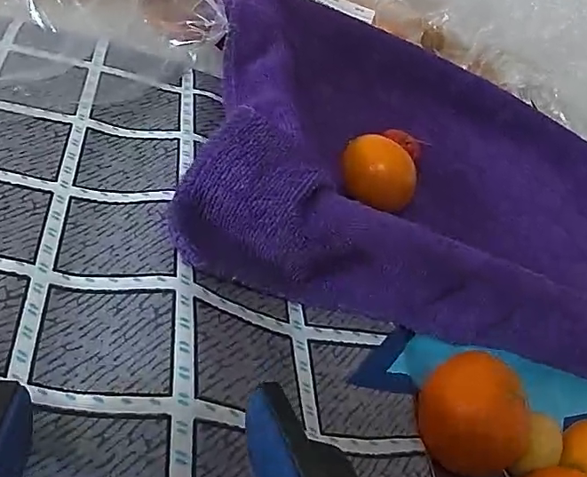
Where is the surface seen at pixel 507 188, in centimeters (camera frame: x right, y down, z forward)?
(13.8, -3.1, 32.7)

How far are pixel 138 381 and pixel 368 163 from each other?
0.128 meters

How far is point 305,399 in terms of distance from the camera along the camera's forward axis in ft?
0.517

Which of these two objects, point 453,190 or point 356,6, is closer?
point 453,190

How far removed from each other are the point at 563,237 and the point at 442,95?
0.399 feet

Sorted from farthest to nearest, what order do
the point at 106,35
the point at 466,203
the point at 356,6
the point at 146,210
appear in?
the point at 356,6 > the point at 466,203 > the point at 106,35 > the point at 146,210

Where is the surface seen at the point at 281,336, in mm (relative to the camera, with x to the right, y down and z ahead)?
(-3, 31, 171)

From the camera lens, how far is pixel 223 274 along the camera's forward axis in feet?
0.546

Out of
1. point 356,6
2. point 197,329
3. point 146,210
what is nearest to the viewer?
point 197,329

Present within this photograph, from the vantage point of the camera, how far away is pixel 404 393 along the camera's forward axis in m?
0.174

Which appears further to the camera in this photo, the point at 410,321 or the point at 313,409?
the point at 410,321

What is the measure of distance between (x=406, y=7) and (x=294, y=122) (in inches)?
10.98

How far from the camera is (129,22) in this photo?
241mm

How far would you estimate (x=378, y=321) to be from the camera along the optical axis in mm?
192

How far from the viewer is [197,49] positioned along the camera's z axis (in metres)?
0.236

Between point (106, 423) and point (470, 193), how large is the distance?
0.778ft

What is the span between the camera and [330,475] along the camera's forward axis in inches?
3.42

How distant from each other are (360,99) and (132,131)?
0.496ft

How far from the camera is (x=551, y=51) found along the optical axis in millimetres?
448

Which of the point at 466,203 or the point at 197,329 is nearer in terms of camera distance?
the point at 197,329

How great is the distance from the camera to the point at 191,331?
0.148 metres

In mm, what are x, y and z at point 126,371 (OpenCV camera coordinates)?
(-42, 35, 134)

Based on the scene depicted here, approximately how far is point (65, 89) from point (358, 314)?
0.483ft
